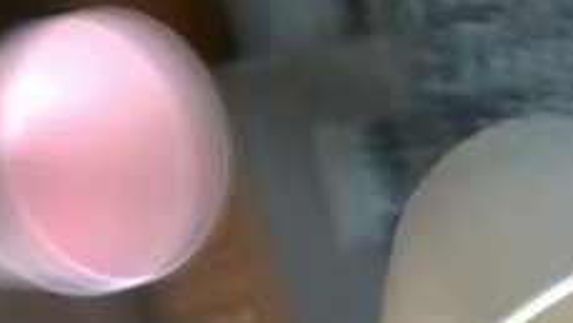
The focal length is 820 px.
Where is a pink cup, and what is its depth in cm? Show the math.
Location: (41, 174)
Edges: (38, 23), (38, 284)
Span in pixels = 284 − 23 = 261 px
Actual span ≈ 6.7 cm
Depth = focal length × actual span / span in pixels = 820 × 6.7 / 261 = 21.0 cm
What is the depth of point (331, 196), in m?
0.367
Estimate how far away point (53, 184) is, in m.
0.214
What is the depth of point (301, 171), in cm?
37.0
